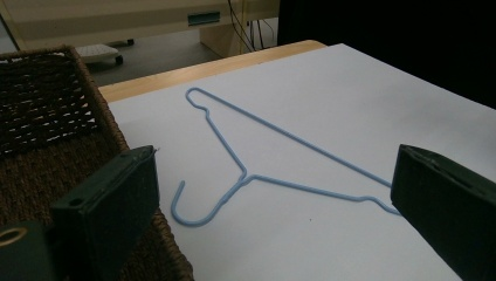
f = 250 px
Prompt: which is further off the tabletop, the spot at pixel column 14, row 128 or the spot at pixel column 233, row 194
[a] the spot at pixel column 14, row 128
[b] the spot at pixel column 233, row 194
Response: a

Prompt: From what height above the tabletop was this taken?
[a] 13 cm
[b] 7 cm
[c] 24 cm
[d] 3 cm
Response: c

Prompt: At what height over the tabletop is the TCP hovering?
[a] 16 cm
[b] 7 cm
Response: a

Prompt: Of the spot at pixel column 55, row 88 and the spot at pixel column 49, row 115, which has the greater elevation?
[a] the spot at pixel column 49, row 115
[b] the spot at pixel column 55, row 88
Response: b

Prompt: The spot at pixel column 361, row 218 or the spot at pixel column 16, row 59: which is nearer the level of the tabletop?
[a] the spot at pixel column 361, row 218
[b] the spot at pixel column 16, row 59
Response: a

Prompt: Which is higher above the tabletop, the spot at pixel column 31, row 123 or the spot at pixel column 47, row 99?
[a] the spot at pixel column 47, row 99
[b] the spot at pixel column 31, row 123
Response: a

